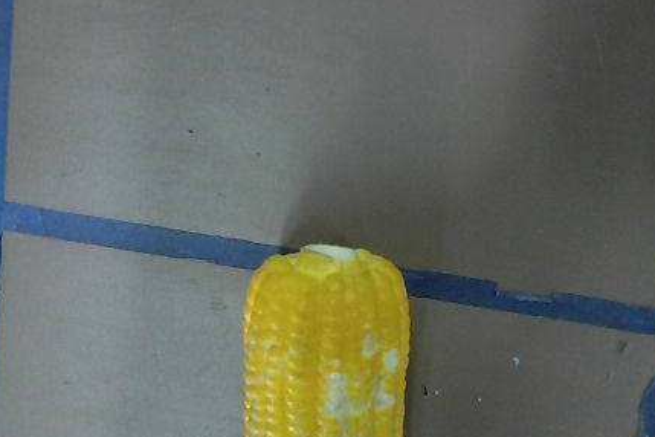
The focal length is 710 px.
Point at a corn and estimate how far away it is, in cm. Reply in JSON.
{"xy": [327, 306], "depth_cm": 19.7}
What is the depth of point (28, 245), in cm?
24.4
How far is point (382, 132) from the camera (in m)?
0.23
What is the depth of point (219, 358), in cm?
25.1
